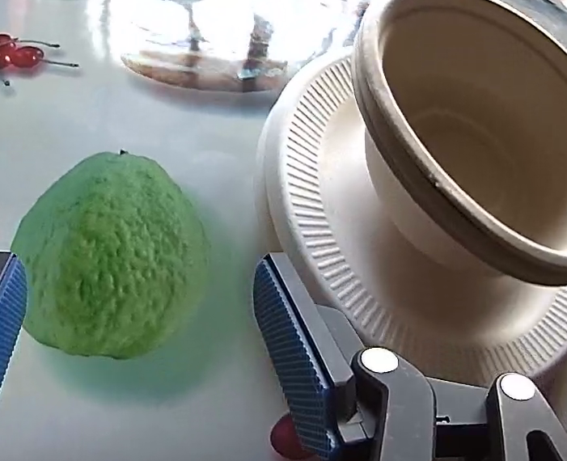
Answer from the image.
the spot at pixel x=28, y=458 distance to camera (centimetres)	13
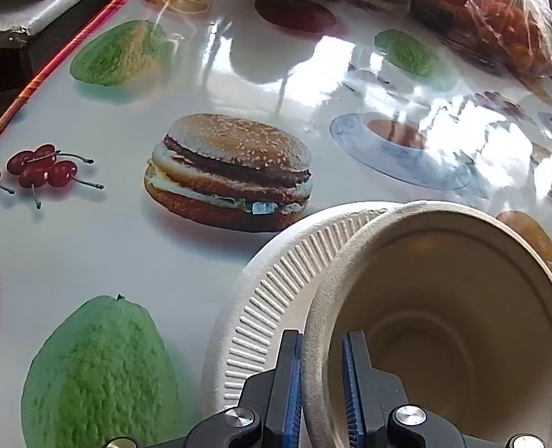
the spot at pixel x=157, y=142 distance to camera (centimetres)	22
